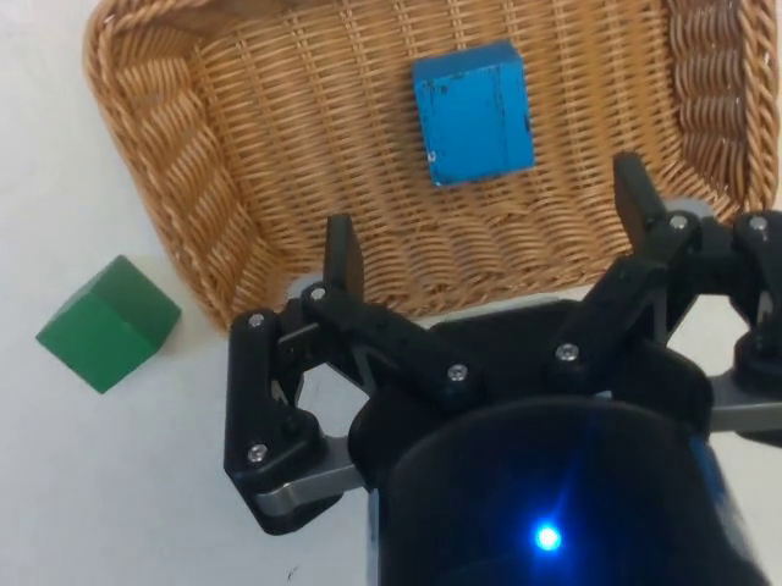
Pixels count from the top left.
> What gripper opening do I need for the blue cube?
Approx. 0.050 m.
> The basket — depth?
Approx. 0.374 m.
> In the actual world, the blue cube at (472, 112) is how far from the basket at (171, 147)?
Approx. 0.151 m.
